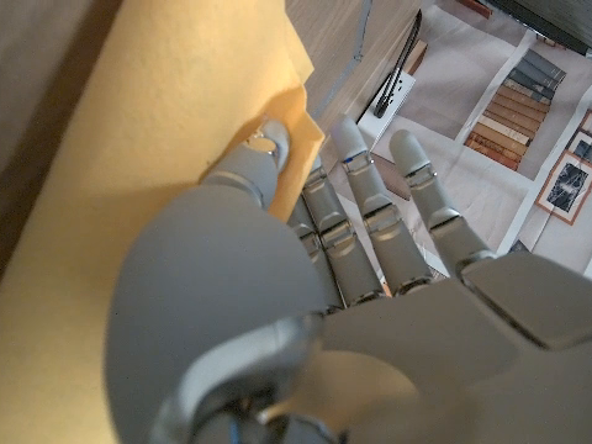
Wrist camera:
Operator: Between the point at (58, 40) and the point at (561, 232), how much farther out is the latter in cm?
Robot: 38.2
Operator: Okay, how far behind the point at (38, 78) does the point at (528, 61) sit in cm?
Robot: 45.0
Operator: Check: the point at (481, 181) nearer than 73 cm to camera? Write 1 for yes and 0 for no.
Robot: 1
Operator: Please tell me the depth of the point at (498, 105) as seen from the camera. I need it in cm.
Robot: 53.7
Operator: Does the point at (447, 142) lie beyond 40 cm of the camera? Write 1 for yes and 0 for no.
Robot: 1
